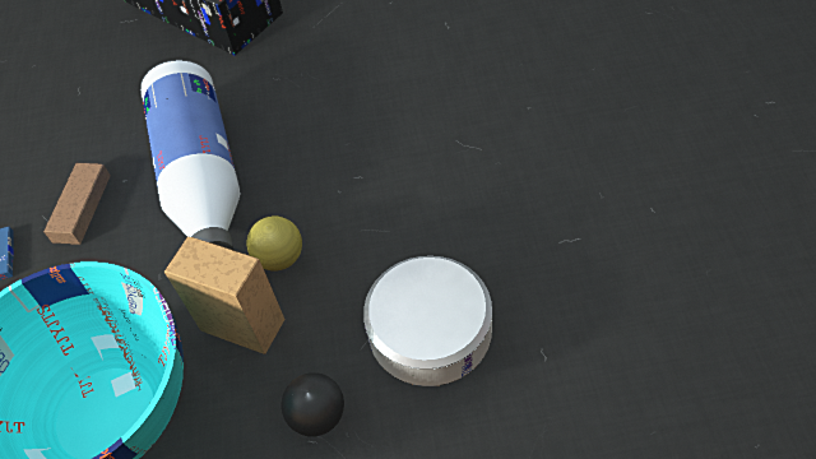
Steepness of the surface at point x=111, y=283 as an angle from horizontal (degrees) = 81
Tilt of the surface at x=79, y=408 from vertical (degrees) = 90
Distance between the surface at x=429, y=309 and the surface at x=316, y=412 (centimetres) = 10
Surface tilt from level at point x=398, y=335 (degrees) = 0
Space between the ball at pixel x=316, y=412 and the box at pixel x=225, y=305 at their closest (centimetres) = 4
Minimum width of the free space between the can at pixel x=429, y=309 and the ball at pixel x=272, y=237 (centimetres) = 7
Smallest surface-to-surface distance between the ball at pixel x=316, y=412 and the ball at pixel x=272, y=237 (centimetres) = 9
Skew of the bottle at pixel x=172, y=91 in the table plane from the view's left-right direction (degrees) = 72
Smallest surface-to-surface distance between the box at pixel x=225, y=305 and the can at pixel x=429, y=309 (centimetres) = 6
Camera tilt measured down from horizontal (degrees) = 55
